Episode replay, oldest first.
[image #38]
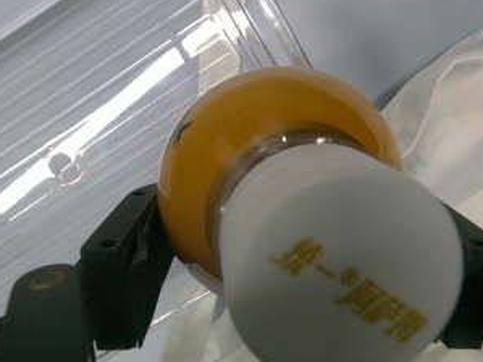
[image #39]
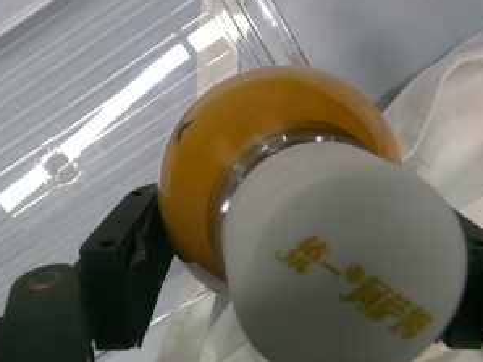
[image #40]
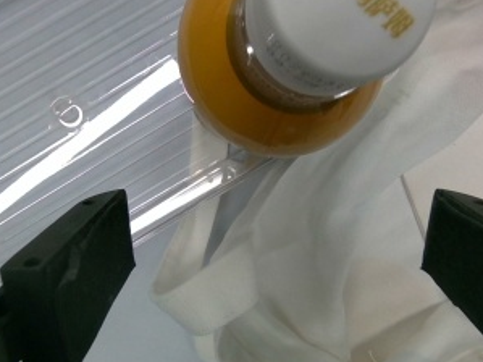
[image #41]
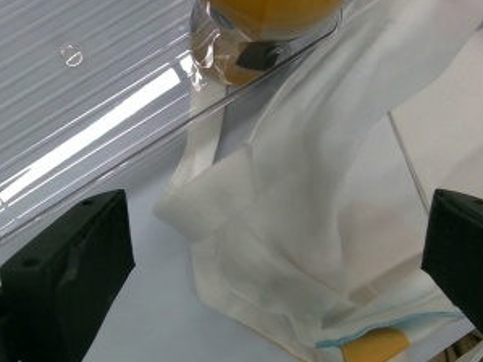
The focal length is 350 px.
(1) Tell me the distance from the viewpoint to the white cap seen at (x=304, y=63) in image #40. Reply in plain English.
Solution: It's roughly 2.3 inches from the lens.
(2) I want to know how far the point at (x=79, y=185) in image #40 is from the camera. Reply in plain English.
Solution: 8.5 inches or so.
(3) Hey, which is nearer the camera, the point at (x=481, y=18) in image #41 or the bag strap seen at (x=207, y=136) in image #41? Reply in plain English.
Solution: The point at (x=481, y=18) in image #41 is closest.
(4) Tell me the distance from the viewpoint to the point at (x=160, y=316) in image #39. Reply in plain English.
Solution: 8.9 inches, roughly.
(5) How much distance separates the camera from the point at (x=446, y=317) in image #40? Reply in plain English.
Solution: Approximately 9.4 inches.
